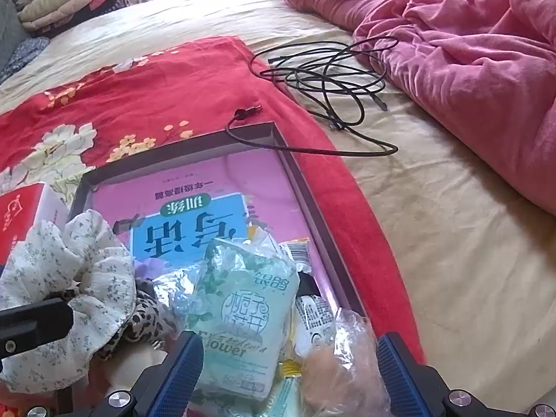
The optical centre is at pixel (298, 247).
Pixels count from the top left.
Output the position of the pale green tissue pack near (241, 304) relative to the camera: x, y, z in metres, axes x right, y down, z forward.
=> (-0.026, 0.025, 0.157)
